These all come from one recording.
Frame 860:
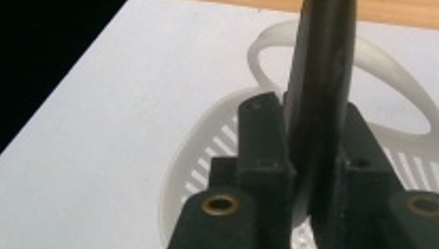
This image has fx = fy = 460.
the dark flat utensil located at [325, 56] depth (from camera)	7 cm
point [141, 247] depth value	33 cm
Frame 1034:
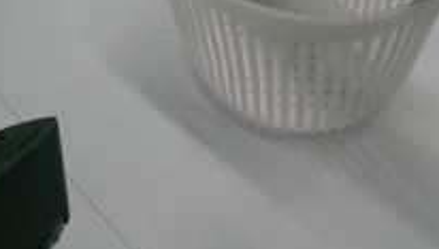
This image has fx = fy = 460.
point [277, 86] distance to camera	20 cm
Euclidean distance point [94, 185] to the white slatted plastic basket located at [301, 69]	12 cm
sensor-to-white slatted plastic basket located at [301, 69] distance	18 cm
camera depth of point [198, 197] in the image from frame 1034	23 cm
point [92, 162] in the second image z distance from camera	24 cm
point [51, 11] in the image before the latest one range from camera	107 cm
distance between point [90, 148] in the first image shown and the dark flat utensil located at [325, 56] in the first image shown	38 cm
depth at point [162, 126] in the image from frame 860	39 cm
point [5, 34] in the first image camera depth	102 cm
